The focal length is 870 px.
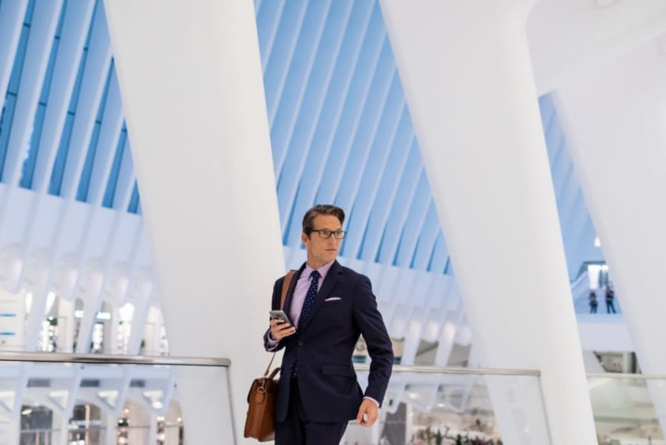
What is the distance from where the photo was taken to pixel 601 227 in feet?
42.2

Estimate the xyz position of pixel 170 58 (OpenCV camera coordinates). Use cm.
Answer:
(-105, -104, 557)

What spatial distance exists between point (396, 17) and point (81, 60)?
17099mm

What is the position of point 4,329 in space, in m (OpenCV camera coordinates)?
(-10.81, 3.48, 27.23)

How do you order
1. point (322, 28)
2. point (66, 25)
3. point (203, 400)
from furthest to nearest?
point (322, 28) > point (66, 25) > point (203, 400)

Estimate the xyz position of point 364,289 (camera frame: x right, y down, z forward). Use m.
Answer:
(0.14, 0.32, 4.11)

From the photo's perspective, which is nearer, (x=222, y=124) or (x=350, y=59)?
(x=222, y=124)

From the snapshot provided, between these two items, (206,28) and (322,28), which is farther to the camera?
(322,28)

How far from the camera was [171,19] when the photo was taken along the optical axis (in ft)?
18.2

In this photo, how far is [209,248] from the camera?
5.43 meters

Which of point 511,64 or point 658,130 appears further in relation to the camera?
point 658,130

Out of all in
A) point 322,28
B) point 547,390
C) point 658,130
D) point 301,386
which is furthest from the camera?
point 322,28

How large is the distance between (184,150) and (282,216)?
25.6 metres

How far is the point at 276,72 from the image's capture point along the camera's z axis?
91.3ft

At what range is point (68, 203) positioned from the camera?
23530 millimetres

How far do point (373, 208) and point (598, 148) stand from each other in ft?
72.0

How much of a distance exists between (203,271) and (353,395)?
5.92 ft

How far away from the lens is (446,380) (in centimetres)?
720

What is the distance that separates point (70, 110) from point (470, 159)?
17.9 metres

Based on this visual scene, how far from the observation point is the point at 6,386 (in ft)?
13.2

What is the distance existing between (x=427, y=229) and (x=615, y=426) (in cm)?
2865

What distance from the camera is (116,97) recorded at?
24.6 metres

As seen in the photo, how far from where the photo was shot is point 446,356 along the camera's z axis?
39.8 metres
